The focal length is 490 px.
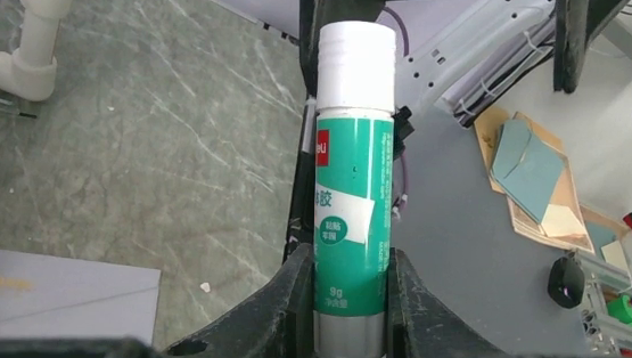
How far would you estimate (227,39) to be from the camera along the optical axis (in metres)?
0.70

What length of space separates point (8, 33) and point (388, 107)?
1.805 ft

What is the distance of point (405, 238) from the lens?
0.64m

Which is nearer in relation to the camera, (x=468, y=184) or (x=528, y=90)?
(x=468, y=184)

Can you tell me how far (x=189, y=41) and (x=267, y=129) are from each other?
0.15m

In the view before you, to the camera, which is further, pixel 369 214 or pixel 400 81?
pixel 400 81

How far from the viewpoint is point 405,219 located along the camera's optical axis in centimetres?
66.1

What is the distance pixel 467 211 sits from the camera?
0.74 metres

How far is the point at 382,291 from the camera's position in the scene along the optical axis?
103mm

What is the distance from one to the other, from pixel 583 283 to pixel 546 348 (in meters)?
0.14

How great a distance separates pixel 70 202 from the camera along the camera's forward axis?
1.540 feet

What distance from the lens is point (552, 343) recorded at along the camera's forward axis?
0.66 metres

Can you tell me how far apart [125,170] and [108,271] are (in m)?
0.11

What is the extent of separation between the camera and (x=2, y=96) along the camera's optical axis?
0.50 m

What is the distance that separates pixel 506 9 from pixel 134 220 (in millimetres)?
421

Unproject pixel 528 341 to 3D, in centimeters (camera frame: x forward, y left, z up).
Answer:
(64.1, -29.5, -22.5)

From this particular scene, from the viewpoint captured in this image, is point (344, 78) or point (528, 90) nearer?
point (344, 78)

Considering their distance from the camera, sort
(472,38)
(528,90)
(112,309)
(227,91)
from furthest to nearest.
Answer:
1. (528,90)
2. (227,91)
3. (472,38)
4. (112,309)

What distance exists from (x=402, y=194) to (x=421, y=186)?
0.163 feet

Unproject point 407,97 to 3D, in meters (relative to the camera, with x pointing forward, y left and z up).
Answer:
(0.521, -0.098, 0.087)

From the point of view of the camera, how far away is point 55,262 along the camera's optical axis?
1.415ft

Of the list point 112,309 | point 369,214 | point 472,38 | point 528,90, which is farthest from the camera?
point 528,90

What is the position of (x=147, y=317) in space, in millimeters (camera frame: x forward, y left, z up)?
(438, 143, -119)
